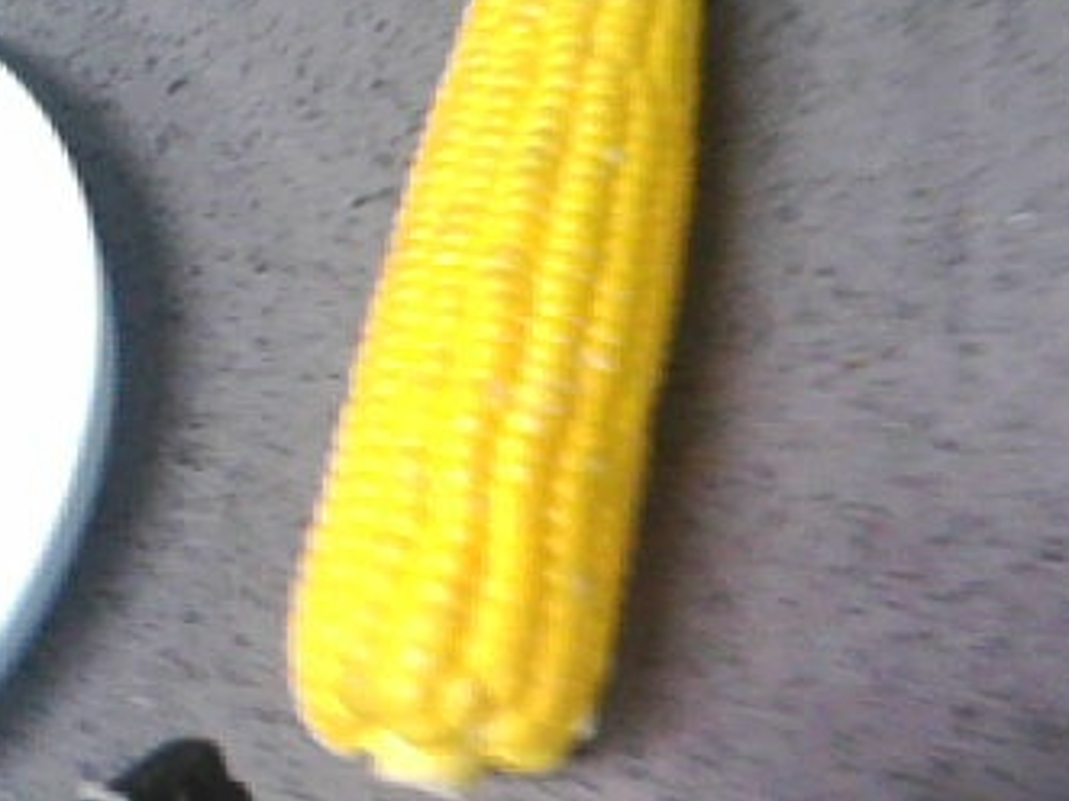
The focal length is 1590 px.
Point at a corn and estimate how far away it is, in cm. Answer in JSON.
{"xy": [476, 518], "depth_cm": 23.0}
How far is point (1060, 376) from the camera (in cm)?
27.3
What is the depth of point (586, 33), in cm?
26.3
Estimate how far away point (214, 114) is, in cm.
32.3
